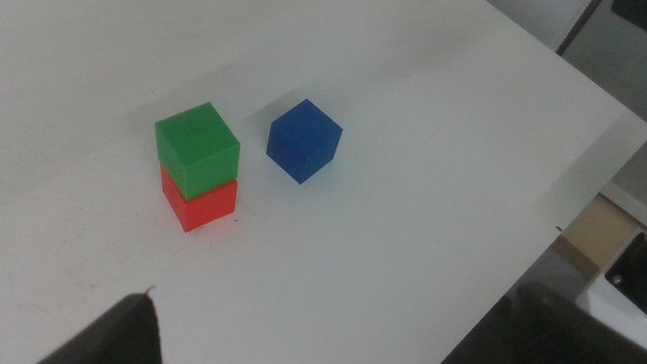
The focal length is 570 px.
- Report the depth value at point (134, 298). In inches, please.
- Approximately 4.3 inches.
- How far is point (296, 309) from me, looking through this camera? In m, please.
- Approximately 0.497 meters.
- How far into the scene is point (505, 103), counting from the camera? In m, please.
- Approximately 0.668 meters.
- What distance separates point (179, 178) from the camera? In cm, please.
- Approximately 46.0 centimeters.
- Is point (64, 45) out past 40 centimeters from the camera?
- Yes.
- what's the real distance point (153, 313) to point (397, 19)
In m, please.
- Approximately 0.659 meters.
